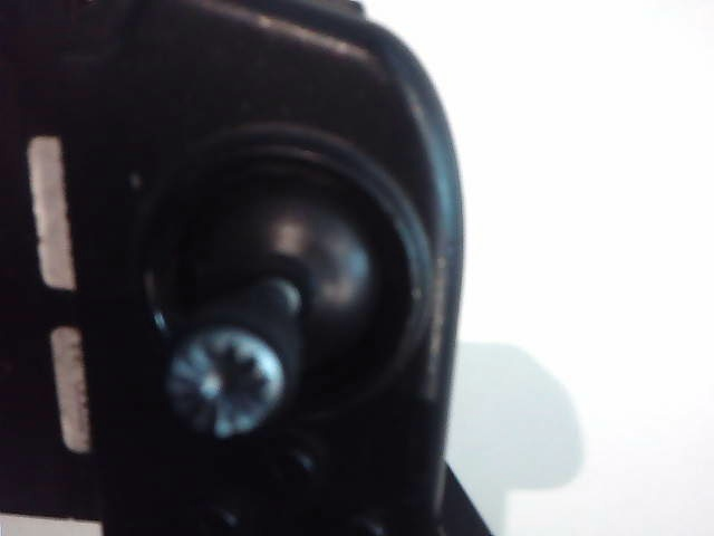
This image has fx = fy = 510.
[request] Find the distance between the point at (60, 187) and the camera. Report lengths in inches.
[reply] about 2.5 inches
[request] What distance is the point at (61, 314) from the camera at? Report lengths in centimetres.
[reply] about 6.9 centimetres
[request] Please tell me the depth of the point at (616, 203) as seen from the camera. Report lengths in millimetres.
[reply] about 96 millimetres
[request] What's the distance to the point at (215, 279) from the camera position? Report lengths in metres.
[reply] about 0.060 metres
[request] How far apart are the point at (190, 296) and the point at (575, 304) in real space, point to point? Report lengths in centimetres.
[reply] about 7.7 centimetres
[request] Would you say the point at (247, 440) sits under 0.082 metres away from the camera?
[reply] yes
